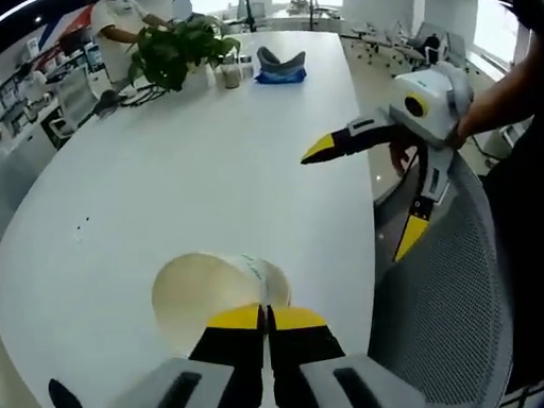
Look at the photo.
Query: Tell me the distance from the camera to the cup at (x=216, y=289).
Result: 4.3 in.
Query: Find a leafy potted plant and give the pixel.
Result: (x=179, y=50)
